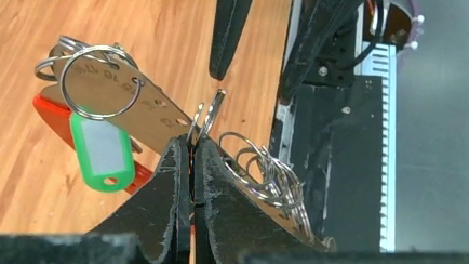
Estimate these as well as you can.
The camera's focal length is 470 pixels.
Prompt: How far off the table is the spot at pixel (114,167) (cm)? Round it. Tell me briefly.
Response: Its height is 33 cm.

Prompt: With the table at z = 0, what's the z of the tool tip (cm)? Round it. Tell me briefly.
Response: I'd estimate 33 cm.

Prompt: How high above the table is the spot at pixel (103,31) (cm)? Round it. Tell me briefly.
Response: Its height is 0 cm.

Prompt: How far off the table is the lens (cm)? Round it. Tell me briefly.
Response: The camera is at 47 cm.

